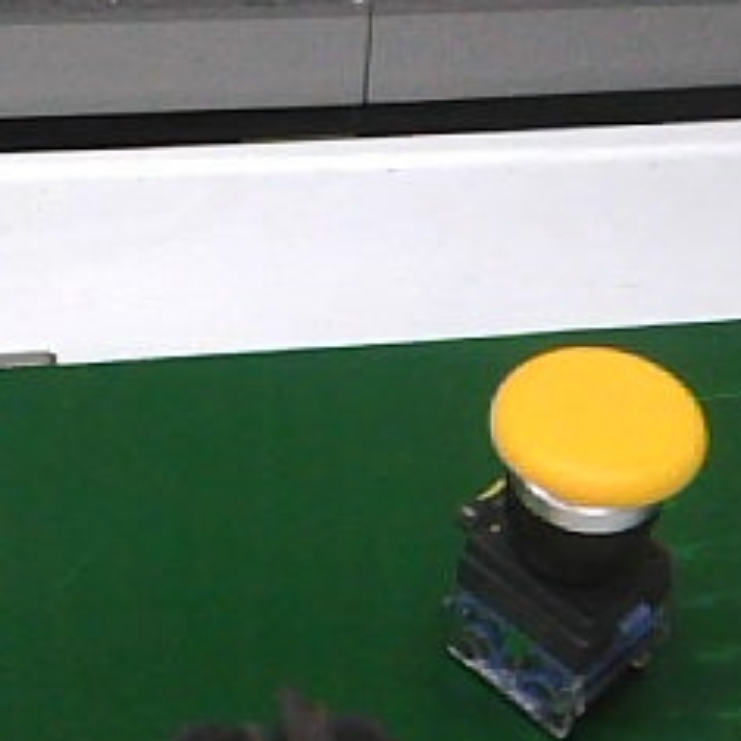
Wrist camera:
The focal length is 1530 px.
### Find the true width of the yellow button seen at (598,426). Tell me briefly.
It's about 3.8 cm across.

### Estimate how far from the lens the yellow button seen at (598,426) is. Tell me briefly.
Its depth is about 27.7 cm.

